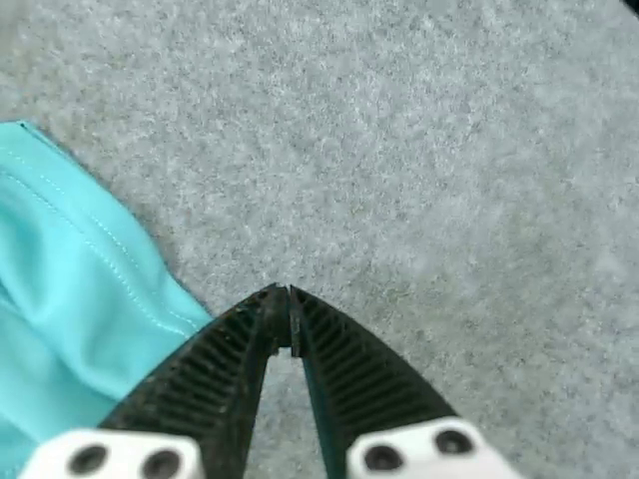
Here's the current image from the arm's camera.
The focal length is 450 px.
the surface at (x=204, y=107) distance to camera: 18.0 centimeters
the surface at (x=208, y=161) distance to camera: 17.9 centimeters
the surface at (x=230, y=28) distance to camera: 18.5 centimeters
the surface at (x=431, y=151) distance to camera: 19.5 centimeters
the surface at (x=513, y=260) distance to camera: 19.9 centimeters
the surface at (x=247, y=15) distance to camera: 18.7 centimeters
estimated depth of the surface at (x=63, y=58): 17.2 centimeters
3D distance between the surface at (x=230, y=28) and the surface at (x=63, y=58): 6.4 centimeters
